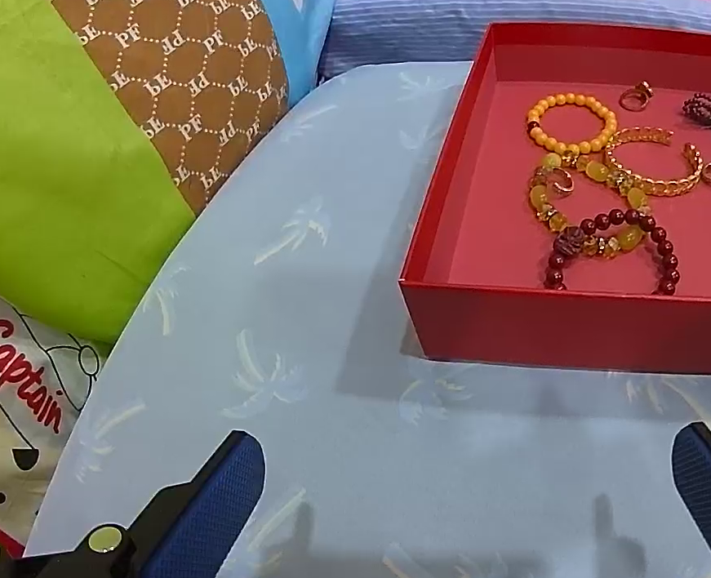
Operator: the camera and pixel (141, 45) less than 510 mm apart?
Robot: yes
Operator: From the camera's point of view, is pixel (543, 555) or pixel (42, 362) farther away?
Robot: Of pixel (42, 362) and pixel (543, 555), the one with the larger depth is pixel (42, 362).
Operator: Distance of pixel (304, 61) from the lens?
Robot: Along the camera's viewing axis, pixel (304, 61) is 410 mm out.
